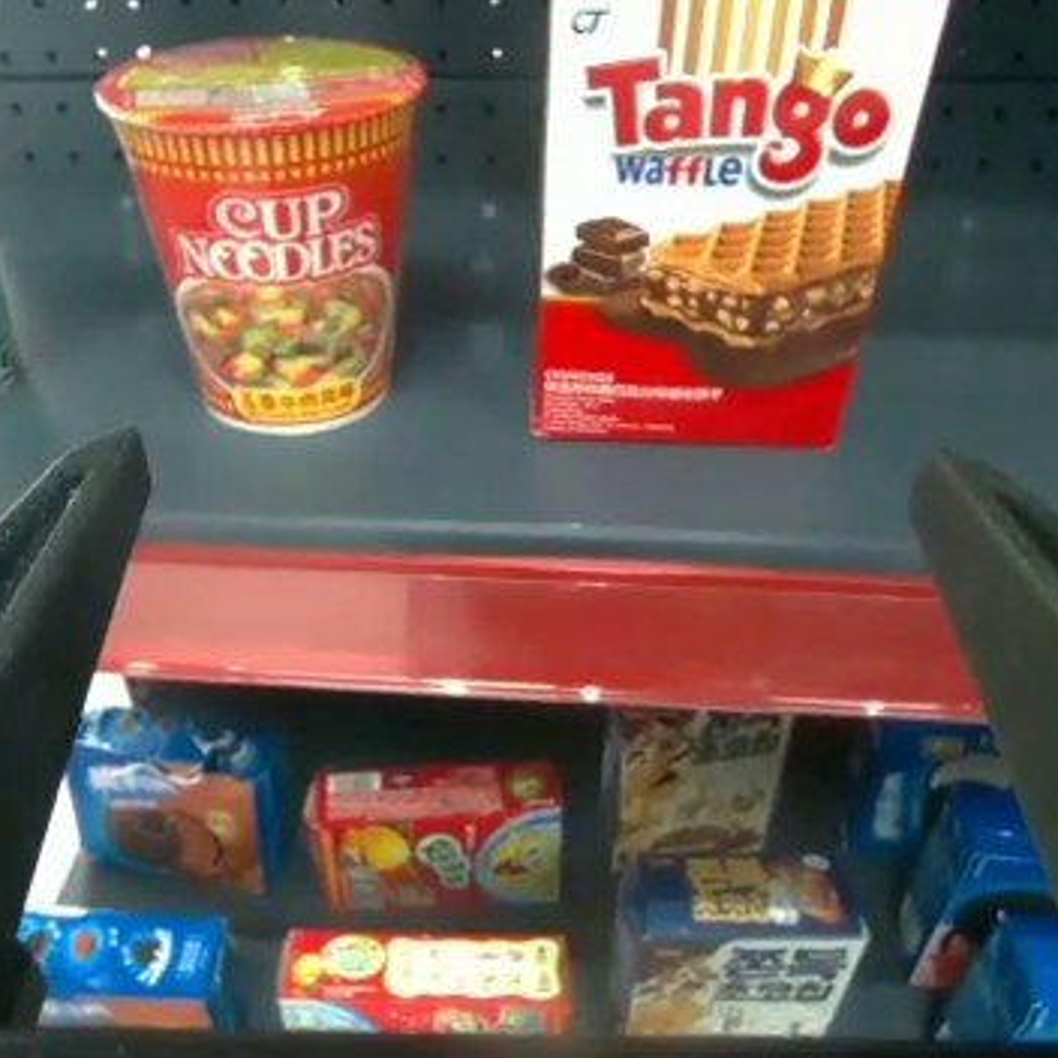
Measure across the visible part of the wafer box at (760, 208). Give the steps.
Real size: about 9.5 cm
Edge pixels: (544, 199), (893, 214)
Apparent size = sqrt((893 - 544)^2 + (214 - 199)^2) = 349 px
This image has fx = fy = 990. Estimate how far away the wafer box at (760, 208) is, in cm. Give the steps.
Depth = focal length * real size / apparent size = 990 * 9.5 / 349 = 26.9 cm
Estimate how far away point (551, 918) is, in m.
0.609
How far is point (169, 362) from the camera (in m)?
0.357
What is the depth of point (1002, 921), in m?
0.512
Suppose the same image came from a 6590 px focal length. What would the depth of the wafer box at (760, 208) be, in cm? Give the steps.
Depth = focal length * real size / apparent size = 6590 * 9.5 / 349 = 179.4 cm
